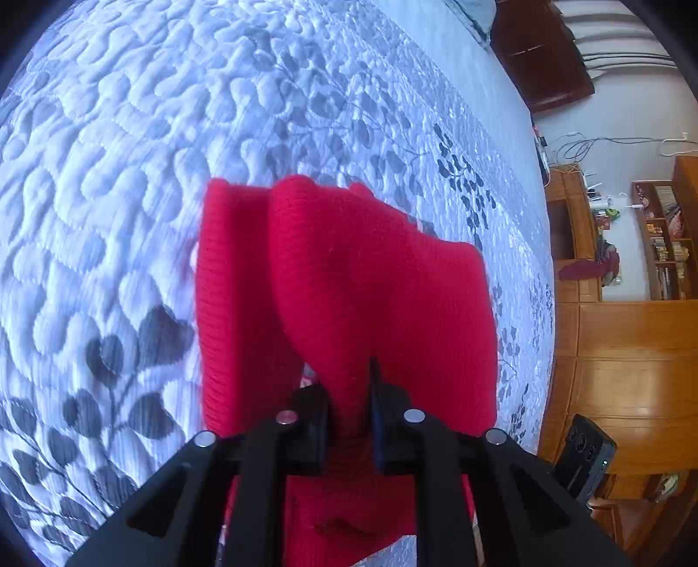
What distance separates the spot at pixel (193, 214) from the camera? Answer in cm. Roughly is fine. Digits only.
10
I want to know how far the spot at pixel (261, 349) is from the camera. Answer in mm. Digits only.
101
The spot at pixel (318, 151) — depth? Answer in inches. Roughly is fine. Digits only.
6
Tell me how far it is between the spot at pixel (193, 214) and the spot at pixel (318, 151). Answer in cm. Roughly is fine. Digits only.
10
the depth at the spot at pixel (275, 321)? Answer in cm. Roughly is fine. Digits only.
11
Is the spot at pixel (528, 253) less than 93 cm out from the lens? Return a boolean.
True
